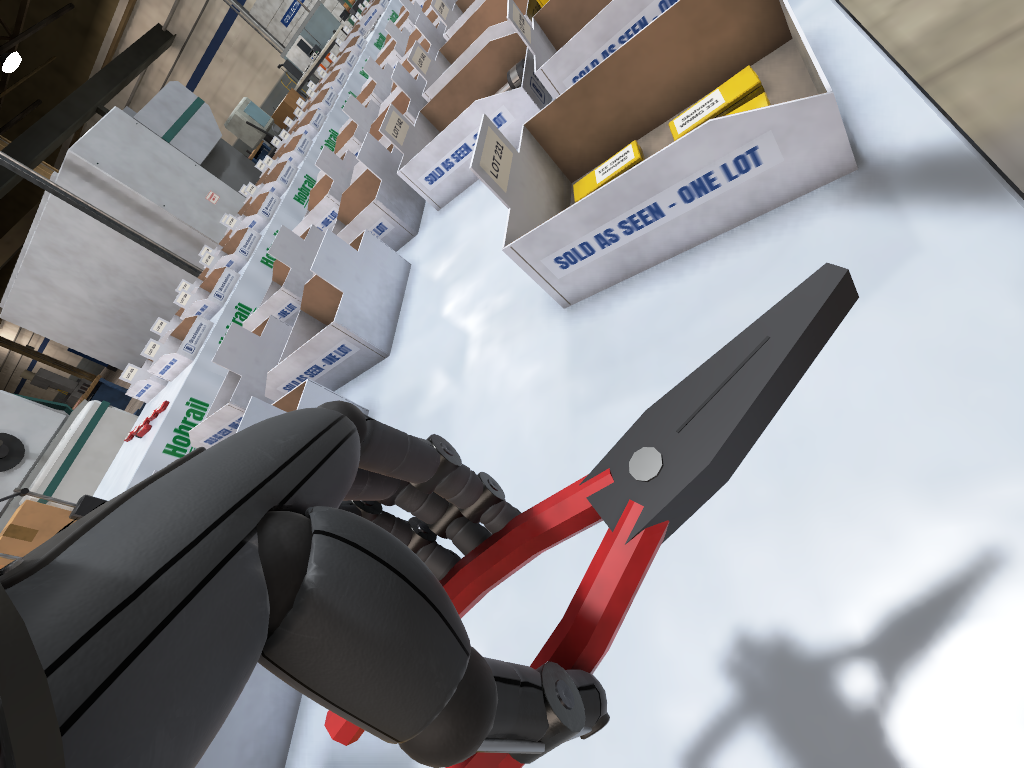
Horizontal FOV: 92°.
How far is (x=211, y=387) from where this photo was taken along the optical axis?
237.6 cm

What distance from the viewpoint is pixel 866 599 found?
0.281 m

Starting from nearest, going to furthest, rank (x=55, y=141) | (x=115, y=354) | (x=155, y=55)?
(x=115, y=354), (x=55, y=141), (x=155, y=55)

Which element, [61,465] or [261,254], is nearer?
[261,254]

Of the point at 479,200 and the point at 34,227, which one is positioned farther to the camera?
the point at 34,227

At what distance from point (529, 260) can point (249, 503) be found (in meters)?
0.499

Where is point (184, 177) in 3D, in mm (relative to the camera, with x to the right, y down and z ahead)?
(-3615, -2279, 5410)

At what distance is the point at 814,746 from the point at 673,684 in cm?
8.3

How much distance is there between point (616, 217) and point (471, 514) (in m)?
0.404

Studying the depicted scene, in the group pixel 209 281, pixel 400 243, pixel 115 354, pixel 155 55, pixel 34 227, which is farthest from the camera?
pixel 155 55

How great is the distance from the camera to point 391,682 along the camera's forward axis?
0.240 ft

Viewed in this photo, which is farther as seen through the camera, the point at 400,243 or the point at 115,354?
the point at 115,354

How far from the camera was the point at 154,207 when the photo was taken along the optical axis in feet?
16.669

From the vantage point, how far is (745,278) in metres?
0.444

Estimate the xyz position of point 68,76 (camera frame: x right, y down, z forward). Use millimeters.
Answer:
(-15199, -10538, 16799)

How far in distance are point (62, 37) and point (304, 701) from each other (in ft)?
78.348

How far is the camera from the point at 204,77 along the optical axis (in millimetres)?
16609

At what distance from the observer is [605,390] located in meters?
0.493

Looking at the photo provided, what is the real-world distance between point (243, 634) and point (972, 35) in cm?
193.0

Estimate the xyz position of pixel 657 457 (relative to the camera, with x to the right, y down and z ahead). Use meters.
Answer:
(0.039, 0.020, 0.131)

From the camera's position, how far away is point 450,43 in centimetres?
133.9

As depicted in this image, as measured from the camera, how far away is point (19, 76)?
16.878m

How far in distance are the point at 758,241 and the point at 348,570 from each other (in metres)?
0.484
